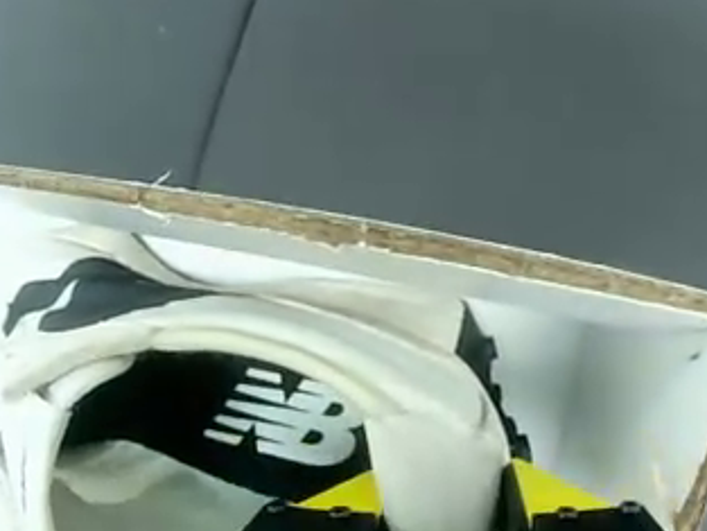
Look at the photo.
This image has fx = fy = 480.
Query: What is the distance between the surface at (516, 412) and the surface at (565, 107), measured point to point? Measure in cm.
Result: about 12.5 cm
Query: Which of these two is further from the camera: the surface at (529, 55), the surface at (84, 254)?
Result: the surface at (529, 55)
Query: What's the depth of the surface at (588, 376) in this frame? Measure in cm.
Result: about 14.2 cm
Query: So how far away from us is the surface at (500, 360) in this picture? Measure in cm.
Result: about 15.8 cm
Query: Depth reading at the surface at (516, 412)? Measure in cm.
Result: about 15.7 cm
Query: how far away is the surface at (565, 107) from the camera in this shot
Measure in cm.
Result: about 17.6 cm
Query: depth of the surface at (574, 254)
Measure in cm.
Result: about 17.6 cm
